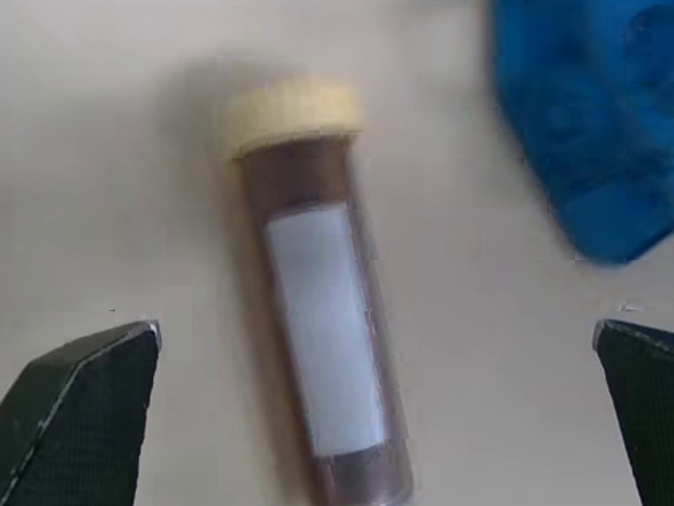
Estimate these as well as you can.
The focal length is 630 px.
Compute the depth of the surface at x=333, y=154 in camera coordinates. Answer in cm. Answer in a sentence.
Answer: The depth of the surface at x=333, y=154 is 14.4 cm.
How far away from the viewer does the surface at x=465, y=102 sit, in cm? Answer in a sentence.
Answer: The surface at x=465, y=102 is at a depth of 17.0 cm.
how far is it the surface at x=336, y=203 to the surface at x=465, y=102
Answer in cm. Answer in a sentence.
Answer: The distance of the surface at x=336, y=203 from the surface at x=465, y=102 is about 5.2 cm.
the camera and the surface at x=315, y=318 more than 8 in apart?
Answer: no
